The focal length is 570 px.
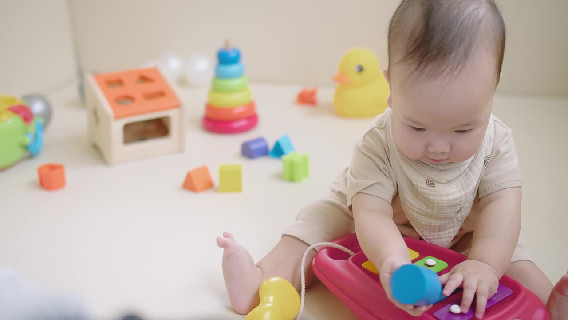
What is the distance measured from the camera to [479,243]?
2.65 ft

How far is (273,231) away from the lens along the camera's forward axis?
112cm

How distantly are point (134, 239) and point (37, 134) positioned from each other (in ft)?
1.87

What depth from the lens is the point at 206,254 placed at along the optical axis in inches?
41.3

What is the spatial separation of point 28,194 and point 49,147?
1.03ft

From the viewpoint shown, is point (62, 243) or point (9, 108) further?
point (9, 108)

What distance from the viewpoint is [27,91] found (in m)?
1.96

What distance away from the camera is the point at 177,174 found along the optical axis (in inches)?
55.1

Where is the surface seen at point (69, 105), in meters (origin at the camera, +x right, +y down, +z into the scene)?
(-0.73, -0.19, 1.92)

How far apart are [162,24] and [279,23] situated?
46cm

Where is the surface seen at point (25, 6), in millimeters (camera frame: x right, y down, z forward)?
(-879, -520, 1936)

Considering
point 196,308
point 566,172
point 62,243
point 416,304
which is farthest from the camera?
point 566,172

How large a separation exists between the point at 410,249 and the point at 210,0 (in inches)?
59.3

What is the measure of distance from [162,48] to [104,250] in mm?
1299

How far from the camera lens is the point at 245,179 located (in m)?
1.36

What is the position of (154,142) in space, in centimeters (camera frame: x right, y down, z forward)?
(-34, -5, 150)

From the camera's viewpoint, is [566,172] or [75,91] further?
[75,91]

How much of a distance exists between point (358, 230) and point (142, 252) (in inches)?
17.4

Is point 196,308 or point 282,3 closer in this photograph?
point 196,308

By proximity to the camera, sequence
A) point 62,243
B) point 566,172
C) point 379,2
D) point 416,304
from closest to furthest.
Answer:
point 416,304 → point 62,243 → point 566,172 → point 379,2

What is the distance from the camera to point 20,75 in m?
1.93

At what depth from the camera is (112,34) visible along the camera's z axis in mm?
2229

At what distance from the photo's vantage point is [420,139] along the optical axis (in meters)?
0.78
